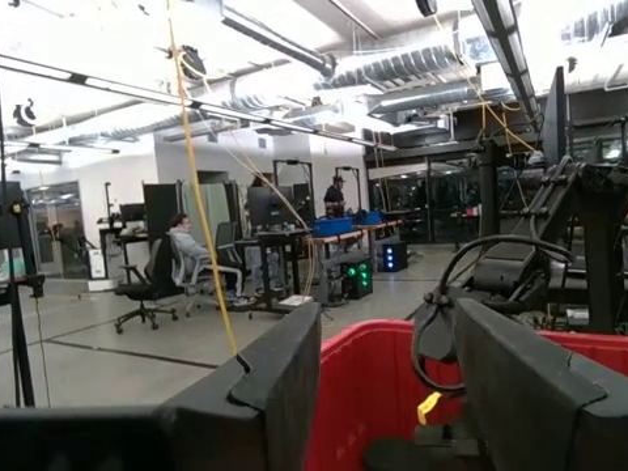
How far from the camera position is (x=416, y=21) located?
4080 millimetres

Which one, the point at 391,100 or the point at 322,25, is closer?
the point at 322,25

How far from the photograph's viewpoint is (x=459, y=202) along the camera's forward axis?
567.7 cm

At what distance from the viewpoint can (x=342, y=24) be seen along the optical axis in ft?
13.57

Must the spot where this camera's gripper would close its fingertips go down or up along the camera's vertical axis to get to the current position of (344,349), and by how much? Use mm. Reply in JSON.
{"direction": "down", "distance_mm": 136}

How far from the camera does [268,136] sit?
238.46 inches

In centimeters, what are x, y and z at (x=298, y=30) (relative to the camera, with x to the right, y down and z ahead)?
(-14.1, -202.0, 420.7)

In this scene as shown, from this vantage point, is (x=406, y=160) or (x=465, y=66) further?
(x=406, y=160)

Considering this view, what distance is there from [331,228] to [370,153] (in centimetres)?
163.2

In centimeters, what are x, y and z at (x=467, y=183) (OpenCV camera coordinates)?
(210.3, -70.5, 564.8)

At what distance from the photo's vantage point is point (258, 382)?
0.06m

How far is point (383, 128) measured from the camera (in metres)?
5.84

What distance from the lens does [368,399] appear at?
1.966 ft

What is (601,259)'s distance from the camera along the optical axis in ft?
1.90

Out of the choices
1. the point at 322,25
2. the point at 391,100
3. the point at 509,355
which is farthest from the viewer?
the point at 391,100

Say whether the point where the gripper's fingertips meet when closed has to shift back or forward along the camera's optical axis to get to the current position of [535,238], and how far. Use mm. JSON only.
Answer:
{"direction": "forward", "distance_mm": 357}

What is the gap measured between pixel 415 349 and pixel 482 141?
3.036 ft

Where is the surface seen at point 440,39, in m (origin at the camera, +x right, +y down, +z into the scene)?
(1.227, -1.896, 4.026)

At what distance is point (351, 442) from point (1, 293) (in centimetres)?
228.1

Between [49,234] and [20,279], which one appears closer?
[20,279]

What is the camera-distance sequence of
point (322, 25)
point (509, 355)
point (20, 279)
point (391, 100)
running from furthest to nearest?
point (391, 100), point (322, 25), point (20, 279), point (509, 355)

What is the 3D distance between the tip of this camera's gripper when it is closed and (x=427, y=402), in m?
0.40

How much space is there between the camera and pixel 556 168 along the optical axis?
21.66 inches

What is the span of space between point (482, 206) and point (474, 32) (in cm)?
328.3

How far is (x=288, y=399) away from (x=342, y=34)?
15.509ft

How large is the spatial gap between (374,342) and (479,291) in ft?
0.66

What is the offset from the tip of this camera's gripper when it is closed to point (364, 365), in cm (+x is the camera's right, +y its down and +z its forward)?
(5.5, 16.8, 49.7)
